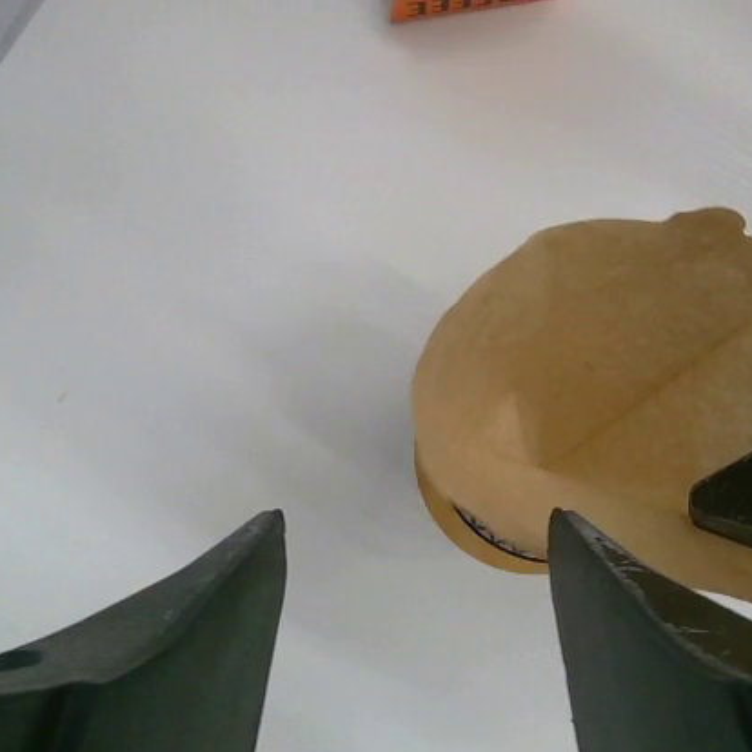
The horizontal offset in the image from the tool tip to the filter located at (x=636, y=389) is 6.5 cm to the right.
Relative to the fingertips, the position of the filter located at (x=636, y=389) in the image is higher.
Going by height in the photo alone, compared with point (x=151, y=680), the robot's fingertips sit higher.
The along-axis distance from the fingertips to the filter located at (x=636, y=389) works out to 6.4 cm.
